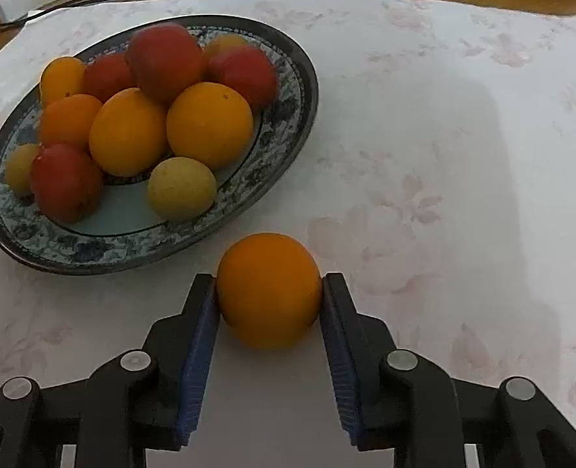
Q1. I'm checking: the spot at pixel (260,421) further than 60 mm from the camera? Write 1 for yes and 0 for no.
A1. 1

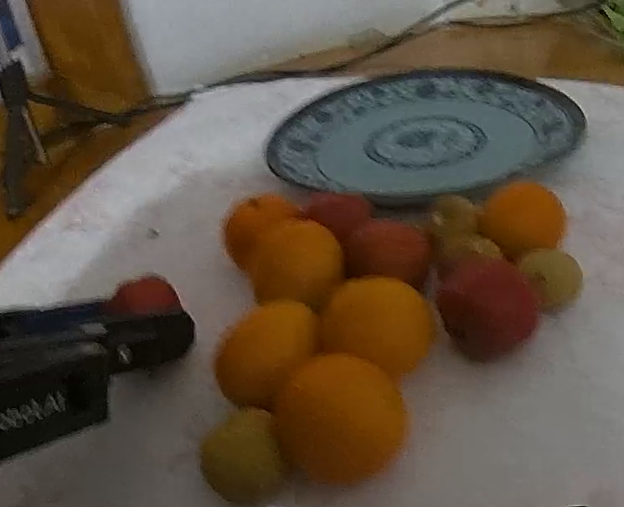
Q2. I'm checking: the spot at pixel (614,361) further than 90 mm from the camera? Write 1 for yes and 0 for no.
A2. 1

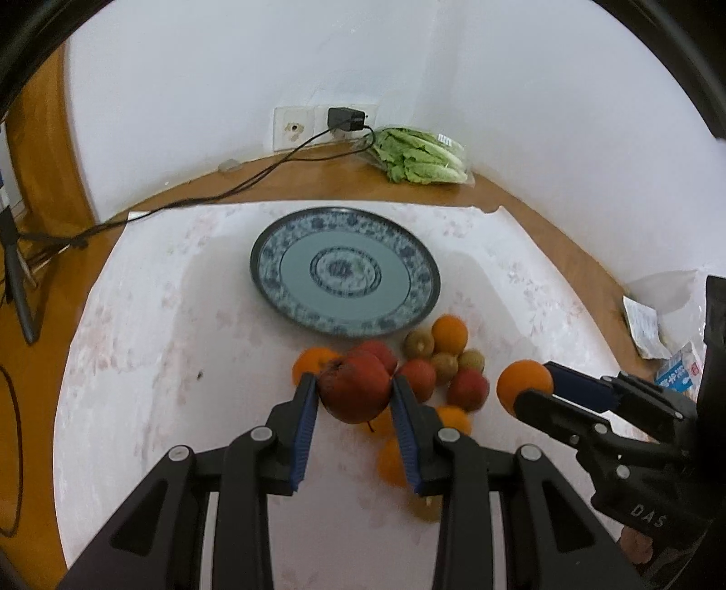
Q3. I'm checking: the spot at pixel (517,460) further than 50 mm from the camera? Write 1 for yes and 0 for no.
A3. 1

